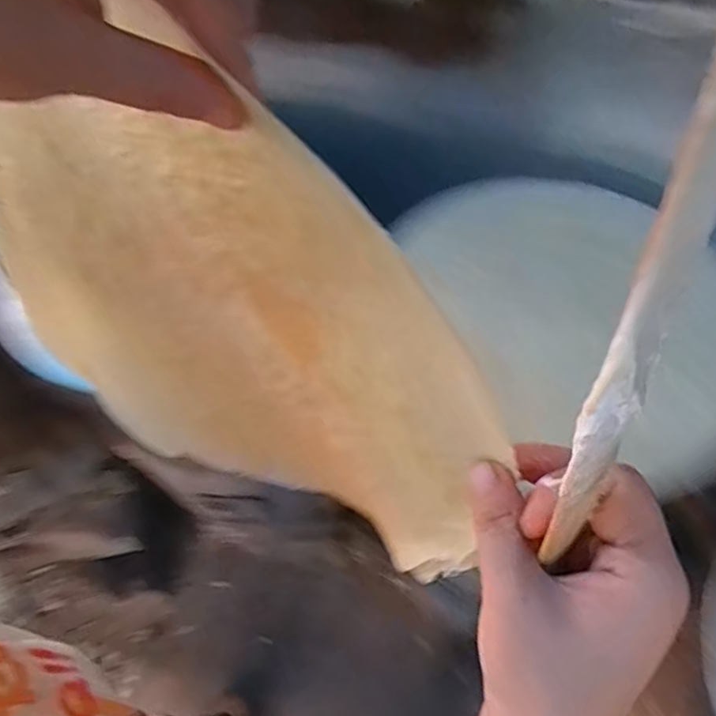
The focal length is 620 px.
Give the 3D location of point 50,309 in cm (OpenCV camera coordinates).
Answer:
(-22.6, -3.5, 45.3)

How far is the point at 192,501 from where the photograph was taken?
0.961 meters

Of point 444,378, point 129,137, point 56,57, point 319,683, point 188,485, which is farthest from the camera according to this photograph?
point 319,683

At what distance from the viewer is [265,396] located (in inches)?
16.45

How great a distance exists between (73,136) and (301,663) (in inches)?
48.23

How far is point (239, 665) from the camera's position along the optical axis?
1.301 metres

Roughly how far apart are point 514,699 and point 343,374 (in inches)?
6.21

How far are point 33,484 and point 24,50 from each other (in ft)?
3.026

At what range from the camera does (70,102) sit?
0.293 metres

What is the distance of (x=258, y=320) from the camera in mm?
351

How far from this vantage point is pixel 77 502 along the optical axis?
1014 millimetres

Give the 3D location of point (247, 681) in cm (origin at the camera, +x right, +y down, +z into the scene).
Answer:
(-24.1, 70.6, 128.8)

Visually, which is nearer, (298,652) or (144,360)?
(144,360)

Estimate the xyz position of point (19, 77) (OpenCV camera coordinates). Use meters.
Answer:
(-0.096, -0.079, 0.180)

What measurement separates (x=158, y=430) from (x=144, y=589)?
0.868 meters

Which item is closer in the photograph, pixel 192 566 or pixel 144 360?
pixel 144 360

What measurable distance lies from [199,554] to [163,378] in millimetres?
1081

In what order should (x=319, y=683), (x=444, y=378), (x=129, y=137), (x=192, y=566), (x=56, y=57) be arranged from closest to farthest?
(x=56, y=57), (x=444, y=378), (x=129, y=137), (x=319, y=683), (x=192, y=566)

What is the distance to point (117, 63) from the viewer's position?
0.627 ft

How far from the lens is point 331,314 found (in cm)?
26.8

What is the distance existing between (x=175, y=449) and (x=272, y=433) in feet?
0.337

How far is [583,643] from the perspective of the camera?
0.200 metres

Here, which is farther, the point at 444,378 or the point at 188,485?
the point at 188,485
